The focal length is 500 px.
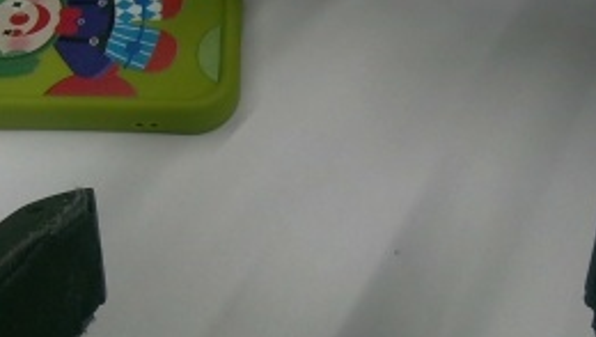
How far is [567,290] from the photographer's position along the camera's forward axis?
15.1cm

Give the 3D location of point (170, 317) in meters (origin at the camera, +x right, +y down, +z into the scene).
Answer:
(-0.035, 0.040, 0.134)

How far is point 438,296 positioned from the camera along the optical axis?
14.6 centimetres

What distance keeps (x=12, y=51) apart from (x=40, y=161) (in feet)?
0.126

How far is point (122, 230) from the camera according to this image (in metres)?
0.145

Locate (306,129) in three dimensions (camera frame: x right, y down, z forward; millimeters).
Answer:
(3, -13, 170)

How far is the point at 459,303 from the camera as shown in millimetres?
145

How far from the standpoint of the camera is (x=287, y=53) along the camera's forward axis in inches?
7.36

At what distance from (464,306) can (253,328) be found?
2.43 inches

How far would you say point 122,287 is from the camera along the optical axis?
0.449 ft

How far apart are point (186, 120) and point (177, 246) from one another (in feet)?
0.130

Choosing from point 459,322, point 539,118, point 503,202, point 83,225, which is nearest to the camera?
point 83,225

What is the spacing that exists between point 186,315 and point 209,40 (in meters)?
0.091

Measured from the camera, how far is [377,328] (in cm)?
13.9

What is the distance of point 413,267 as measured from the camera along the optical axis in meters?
0.149

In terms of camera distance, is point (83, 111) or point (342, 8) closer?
point (83, 111)

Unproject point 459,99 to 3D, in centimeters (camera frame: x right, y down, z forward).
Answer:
(6.0, -2.5, 18.4)

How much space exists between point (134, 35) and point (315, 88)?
65 mm

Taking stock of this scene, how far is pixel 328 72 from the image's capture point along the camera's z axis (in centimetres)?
18.4

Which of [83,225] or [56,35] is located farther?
[56,35]

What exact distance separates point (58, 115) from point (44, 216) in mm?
91

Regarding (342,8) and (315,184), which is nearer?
(315,184)

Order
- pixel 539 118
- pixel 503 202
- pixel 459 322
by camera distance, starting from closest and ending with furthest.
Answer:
pixel 459 322, pixel 503 202, pixel 539 118
